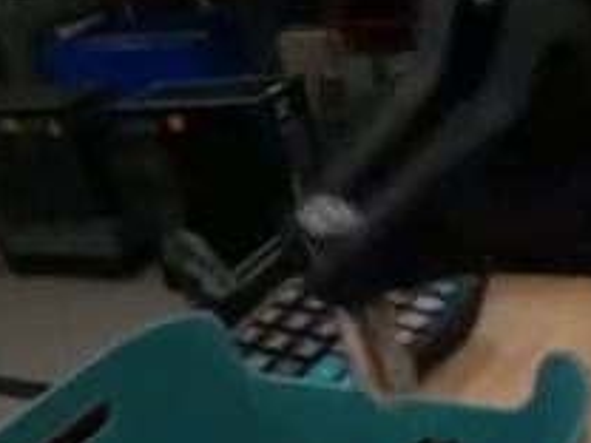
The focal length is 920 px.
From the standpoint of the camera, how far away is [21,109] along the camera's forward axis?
9.056ft

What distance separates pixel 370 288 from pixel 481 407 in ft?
0.502

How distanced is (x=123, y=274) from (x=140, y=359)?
248.9cm

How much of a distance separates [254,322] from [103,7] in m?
3.126

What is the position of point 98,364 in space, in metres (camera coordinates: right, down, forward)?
(-0.076, 0.057, 0.382)

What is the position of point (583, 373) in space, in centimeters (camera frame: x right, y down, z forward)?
(9.3, 4.9, 28.5)

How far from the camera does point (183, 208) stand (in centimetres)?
254.0

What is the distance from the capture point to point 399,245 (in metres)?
0.196

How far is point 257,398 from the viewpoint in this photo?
0.398 metres

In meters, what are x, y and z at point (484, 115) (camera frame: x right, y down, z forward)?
(0.038, -0.022, 0.185)

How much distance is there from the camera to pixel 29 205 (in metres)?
2.921

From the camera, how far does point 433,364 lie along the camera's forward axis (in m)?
0.459

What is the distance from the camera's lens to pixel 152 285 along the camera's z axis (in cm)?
273.6

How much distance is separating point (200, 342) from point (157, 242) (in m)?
2.368

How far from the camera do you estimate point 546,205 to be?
0.624ft

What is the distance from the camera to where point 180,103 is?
242.5 cm
